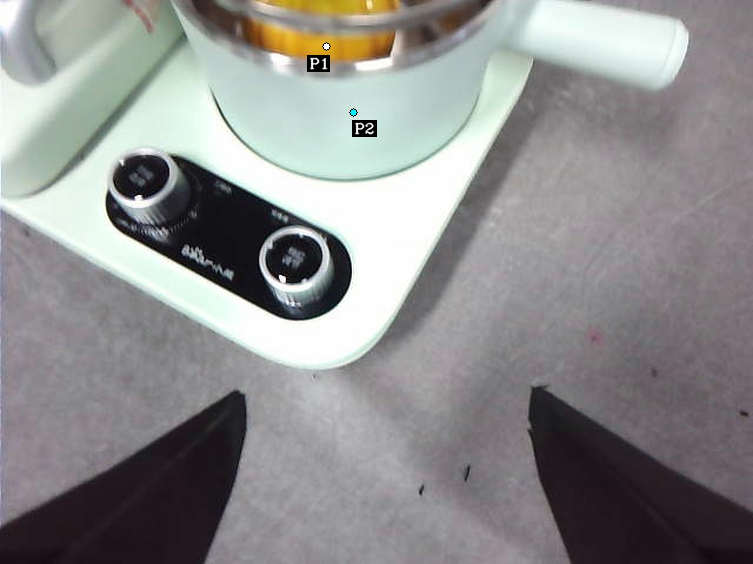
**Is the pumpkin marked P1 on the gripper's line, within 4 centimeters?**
No.

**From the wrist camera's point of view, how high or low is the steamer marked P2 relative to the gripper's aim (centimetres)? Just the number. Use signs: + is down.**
-5.7

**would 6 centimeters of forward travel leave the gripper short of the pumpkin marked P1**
Yes.

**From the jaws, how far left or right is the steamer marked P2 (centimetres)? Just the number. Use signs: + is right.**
-1.4

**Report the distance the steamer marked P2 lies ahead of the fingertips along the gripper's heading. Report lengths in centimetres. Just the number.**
13.3

